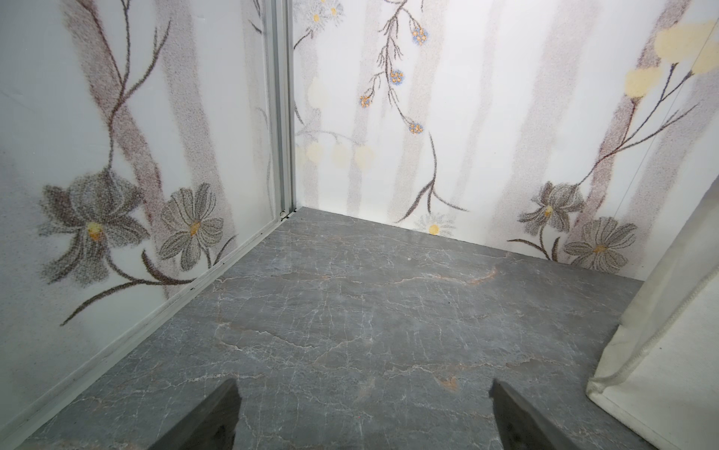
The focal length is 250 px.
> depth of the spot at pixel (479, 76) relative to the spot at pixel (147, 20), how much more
Something like 115 millimetres.
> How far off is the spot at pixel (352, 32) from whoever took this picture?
I'd estimate 393 millimetres.
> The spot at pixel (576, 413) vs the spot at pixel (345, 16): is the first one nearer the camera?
yep
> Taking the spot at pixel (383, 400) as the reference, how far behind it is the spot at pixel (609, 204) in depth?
Roughly 208 millimetres farther from the camera.
